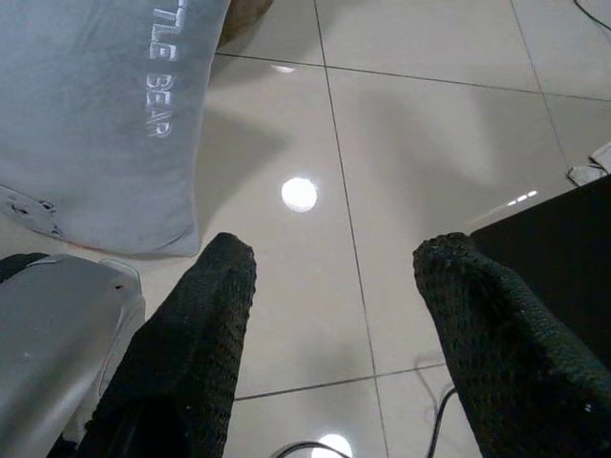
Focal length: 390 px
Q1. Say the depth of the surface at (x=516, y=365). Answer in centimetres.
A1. 6 centimetres

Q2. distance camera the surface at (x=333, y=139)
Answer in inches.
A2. 29 inches

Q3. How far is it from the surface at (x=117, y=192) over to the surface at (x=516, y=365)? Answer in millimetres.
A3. 427 millimetres

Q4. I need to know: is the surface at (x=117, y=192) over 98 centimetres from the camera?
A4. no

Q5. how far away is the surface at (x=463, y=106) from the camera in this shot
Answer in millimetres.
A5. 858 millimetres

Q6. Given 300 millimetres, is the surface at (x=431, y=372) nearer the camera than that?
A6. no

